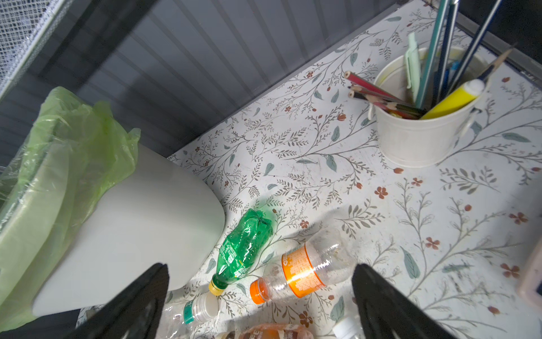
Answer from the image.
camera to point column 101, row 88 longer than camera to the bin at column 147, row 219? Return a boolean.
True
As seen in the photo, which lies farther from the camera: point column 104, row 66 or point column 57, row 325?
Point column 57, row 325
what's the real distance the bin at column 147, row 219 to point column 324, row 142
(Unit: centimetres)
About 31.8 centimetres
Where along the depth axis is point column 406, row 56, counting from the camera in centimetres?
About 21.8 centimetres
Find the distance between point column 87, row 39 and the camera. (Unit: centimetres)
About 37.4 centimetres
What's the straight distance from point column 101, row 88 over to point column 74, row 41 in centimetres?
About 10.1 centimetres
